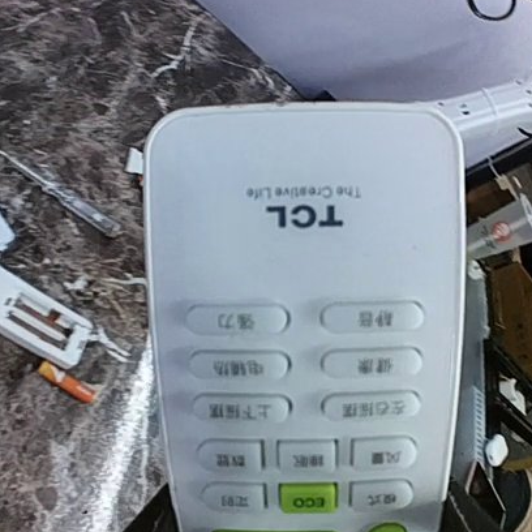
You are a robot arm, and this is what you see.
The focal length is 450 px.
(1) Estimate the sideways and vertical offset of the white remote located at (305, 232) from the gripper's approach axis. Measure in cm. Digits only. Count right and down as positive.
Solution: -0.1, -6.2
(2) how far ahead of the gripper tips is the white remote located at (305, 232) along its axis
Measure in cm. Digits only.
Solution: 0.6
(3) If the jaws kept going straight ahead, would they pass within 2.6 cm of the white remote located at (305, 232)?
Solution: No
